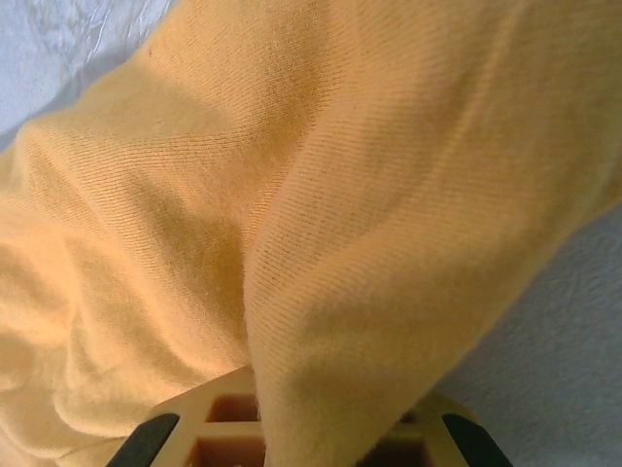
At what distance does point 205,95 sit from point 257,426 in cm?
7.1

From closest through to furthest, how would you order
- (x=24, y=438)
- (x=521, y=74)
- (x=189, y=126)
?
(x=521, y=74) → (x=189, y=126) → (x=24, y=438)

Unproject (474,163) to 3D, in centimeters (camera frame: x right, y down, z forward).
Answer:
(2.7, -1.1, 6.2)

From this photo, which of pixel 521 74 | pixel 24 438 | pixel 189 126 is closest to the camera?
pixel 521 74

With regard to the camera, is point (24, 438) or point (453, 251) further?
point (24, 438)

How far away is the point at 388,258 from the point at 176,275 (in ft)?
0.198

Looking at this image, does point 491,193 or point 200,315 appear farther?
point 200,315

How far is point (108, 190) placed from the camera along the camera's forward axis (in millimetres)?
100

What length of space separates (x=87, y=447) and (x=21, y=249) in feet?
0.258

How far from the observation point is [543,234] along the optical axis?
61 mm

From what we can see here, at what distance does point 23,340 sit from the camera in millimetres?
154

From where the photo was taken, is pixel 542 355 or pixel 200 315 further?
pixel 200 315

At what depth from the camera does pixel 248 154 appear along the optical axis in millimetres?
88

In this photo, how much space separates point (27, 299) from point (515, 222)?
16.9cm

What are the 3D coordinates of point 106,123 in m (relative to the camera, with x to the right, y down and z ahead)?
(-0.052, -0.028, 0.097)

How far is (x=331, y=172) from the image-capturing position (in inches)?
2.88

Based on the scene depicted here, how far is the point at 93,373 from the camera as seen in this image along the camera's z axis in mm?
133

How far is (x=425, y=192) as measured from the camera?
6.6 centimetres

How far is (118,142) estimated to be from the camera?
0.313ft

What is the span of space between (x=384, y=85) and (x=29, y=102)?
131mm

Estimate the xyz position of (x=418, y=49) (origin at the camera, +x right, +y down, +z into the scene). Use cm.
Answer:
(1.8, -3.0, 6.4)

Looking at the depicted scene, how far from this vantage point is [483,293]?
0.207 feet

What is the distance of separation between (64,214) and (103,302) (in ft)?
0.098
